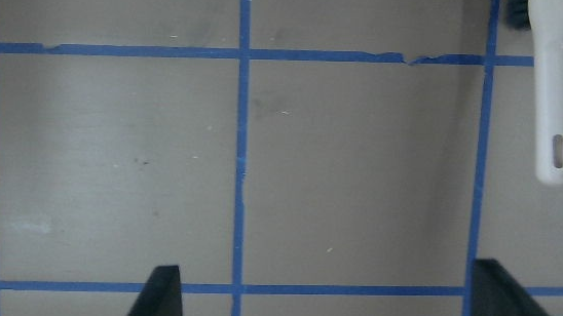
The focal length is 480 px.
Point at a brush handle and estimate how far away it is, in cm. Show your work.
Position in the image: (553, 136)
Edge pixels: (550, 42), (553, 184)
Apparent span = √((553 - 550)² + (184 - 42)²) = 142 px
Actual span ≈ 11.9 cm
Distance = focal length · actual span / apparent span = 480 · 11.9 / 142 = 40.2 cm
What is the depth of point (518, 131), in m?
0.472
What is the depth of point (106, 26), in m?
0.448
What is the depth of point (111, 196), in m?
0.469
